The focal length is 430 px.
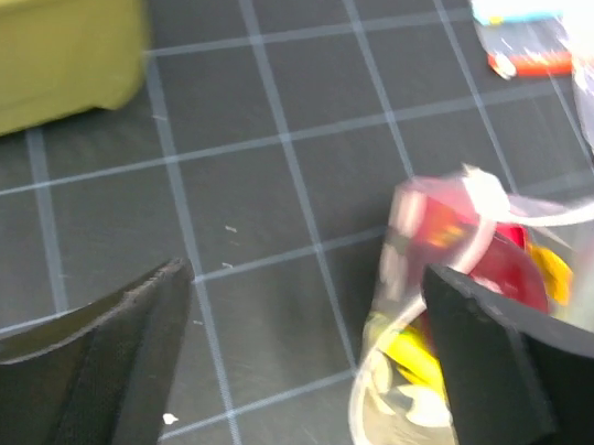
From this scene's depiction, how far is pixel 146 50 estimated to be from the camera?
405 mm

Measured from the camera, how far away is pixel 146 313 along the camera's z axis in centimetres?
11.0

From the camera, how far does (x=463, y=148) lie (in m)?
0.427

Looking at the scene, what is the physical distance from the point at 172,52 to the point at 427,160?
0.263 meters

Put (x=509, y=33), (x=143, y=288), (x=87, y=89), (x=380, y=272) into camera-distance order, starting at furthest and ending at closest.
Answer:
(x=509, y=33) > (x=380, y=272) > (x=87, y=89) > (x=143, y=288)

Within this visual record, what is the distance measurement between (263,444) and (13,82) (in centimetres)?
31.0

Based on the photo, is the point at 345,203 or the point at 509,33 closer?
the point at 345,203

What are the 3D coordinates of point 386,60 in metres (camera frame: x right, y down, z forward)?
(0.092, -0.168, 0.442)

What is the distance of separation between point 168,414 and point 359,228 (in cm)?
21.6

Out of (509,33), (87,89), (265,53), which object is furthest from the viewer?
(509,33)

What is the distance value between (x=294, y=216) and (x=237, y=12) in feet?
0.710

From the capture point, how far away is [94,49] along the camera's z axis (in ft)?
0.981

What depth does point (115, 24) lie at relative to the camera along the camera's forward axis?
299 mm

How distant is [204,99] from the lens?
0.400 meters

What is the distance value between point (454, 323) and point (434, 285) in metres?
0.021

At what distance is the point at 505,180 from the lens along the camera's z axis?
0.424 m

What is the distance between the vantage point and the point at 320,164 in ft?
1.311

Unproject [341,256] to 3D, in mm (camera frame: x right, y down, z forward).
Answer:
(39, 29, 379)

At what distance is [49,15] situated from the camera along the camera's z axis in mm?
250

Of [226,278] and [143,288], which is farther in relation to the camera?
[226,278]

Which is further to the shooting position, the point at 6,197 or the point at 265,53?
the point at 265,53

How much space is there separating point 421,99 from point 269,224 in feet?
0.673

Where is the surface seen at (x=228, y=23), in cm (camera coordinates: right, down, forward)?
(-6.7, -19.5, 42.6)
